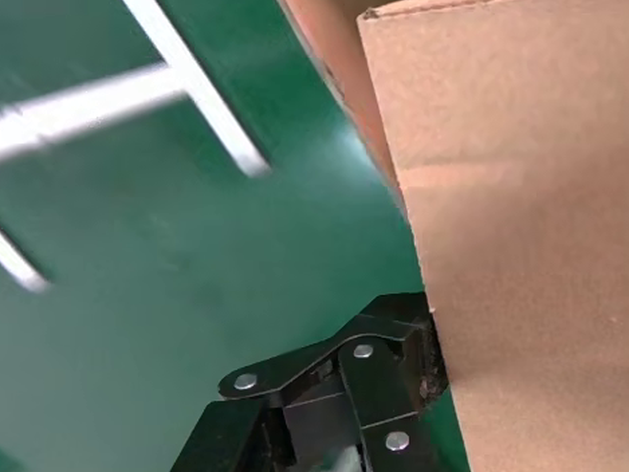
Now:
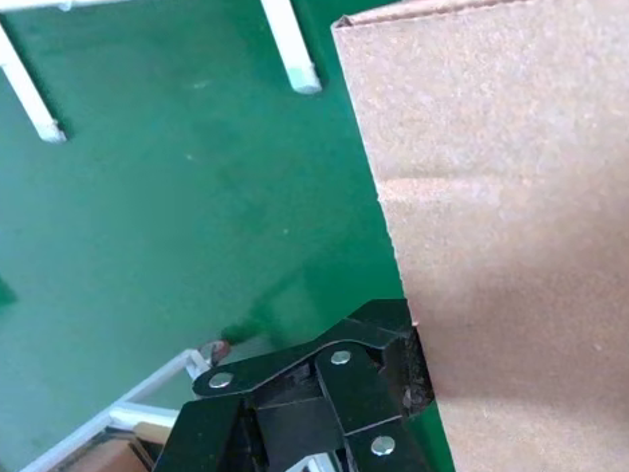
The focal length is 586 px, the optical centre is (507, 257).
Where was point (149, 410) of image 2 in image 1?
out of view
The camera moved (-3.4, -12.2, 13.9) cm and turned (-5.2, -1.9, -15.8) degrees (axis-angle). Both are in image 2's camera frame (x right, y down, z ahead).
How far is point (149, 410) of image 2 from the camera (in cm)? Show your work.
In image 1: out of view, so can't triangulate
Depth ~ 150.2 cm
